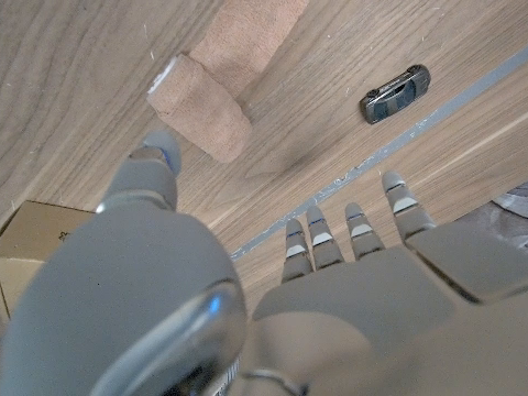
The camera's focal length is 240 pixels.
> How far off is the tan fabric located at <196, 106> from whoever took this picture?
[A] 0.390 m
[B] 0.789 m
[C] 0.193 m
[C]
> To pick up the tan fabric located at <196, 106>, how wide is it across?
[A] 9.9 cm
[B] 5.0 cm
[B]
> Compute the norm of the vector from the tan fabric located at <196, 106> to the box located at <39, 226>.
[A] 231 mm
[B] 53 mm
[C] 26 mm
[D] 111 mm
[A]
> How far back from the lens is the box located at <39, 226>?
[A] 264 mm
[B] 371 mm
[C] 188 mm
[A]
